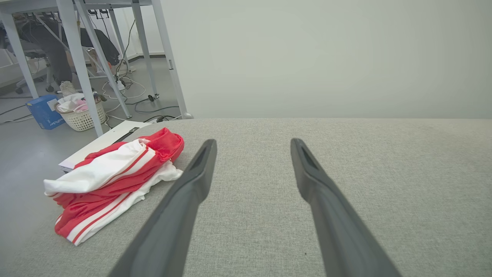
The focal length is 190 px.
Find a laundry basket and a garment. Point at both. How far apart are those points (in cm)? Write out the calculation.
Laundry basket: at (81, 115), depth ≈ 110.3 cm
Garment: at (112, 181), depth ≈ 24.5 cm
Gap in the image plane ≈ 83.6 cm
Depth gap = 110.3 − 24.5 = 85.8 cm
Distance = √(gap in the image plane² + depth gap²) = √(83.6² + 85.8²) = 119.8 cm
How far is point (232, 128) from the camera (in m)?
0.432
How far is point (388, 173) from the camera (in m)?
0.286
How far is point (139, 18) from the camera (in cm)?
121.9
